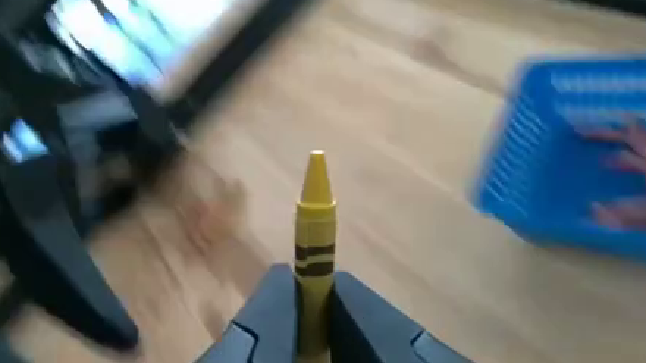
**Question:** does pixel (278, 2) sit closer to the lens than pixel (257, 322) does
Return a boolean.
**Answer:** false

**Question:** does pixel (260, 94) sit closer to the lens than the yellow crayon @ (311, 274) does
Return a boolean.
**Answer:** false

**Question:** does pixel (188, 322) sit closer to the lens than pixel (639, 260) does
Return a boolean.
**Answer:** false

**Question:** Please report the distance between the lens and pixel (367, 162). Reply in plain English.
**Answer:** I'd say 43.2 cm.

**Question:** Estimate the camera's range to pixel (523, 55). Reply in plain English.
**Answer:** Its depth is about 40.9 cm.

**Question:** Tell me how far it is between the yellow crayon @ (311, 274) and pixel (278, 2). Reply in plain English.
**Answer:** Roughly 59.1 cm in a straight line.

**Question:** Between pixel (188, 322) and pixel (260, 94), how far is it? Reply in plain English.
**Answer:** Looks like 27.4 cm.

